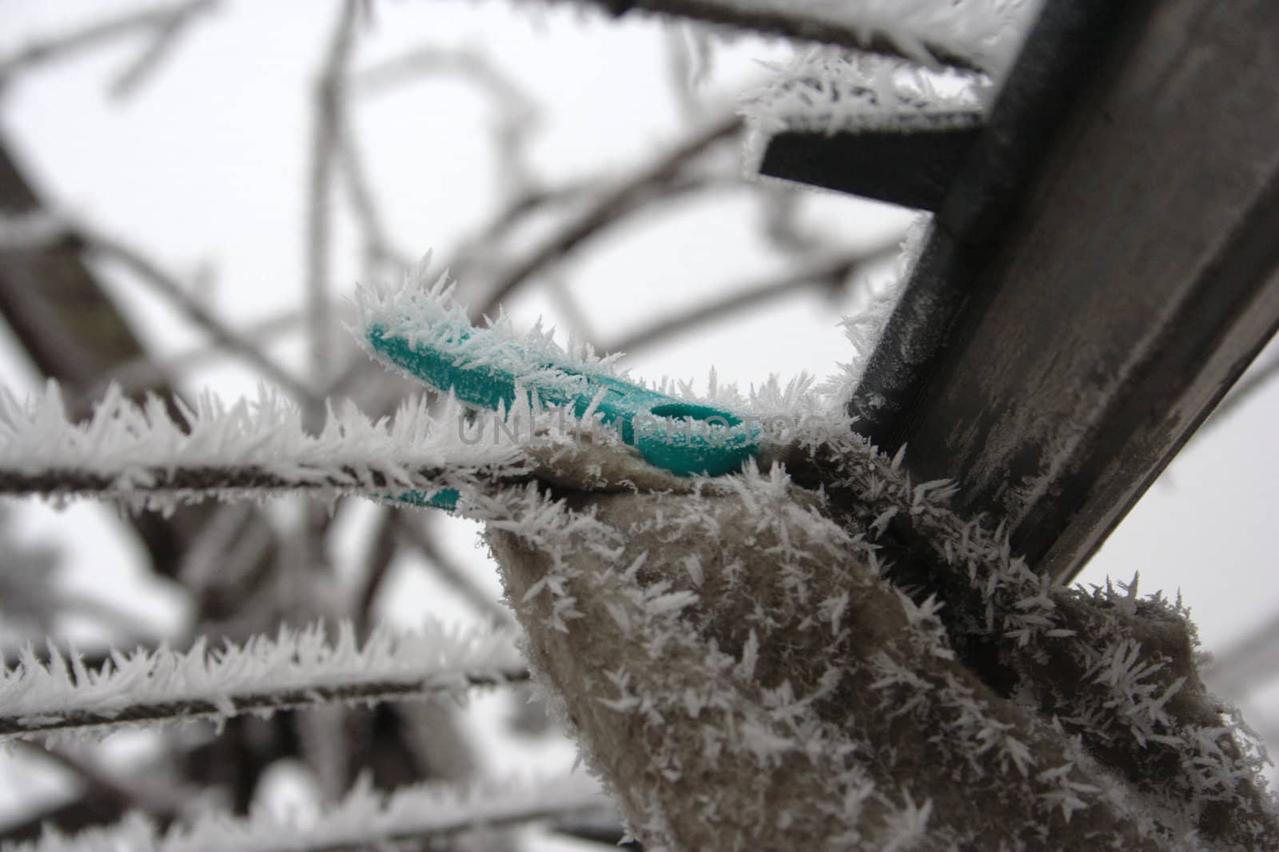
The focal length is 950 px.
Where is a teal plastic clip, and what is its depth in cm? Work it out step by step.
Location: (577, 390)
Edge pixels: (370, 344), (758, 451)
Apparent span = sqrt((758 - 370)^2 + (451 - 344)^2) = 402 px
Physical span: about 6.5 cm
Distance from the camera = focal length * physical span / apparent span = 950 * 6.5 / 402 = 15.4 cm
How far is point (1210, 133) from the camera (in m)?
0.111
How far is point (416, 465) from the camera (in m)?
0.137
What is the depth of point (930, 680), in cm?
13.6
